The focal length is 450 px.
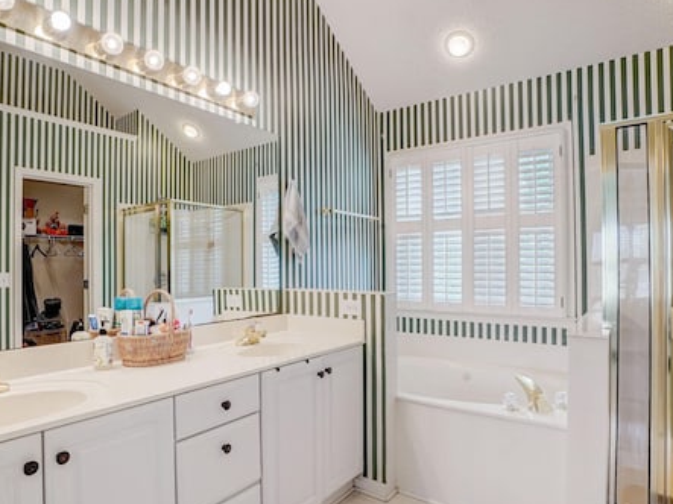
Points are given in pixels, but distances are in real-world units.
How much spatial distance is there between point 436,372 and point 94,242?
2429 millimetres

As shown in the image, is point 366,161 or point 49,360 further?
point 366,161

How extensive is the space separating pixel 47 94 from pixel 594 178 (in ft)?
9.68

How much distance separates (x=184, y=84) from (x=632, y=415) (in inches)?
105

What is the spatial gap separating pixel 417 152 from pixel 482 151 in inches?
20.3

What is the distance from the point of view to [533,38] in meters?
2.83

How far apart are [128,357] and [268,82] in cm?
178

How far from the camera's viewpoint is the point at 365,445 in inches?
95.1

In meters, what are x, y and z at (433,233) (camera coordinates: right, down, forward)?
(0.75, -0.15, 3.50)

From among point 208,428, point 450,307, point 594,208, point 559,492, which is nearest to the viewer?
point 208,428

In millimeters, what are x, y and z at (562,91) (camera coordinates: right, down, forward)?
(1480, -1049, 2986)

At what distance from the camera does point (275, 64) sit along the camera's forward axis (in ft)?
9.18

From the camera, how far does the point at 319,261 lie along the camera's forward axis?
3.11 meters

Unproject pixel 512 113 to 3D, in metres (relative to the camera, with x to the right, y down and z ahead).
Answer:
(1.22, -0.96, 3.16)

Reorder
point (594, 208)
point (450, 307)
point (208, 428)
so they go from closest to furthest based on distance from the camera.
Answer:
1. point (208, 428)
2. point (594, 208)
3. point (450, 307)

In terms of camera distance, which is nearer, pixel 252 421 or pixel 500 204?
pixel 252 421

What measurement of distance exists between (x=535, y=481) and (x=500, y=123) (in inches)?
89.8

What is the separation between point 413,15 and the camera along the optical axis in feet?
9.61

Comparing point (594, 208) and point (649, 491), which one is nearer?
point (649, 491)

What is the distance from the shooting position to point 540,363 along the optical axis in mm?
3021

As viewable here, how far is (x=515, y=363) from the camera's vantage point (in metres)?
3.09

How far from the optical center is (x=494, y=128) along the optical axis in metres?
3.23

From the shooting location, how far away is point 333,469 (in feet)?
7.10
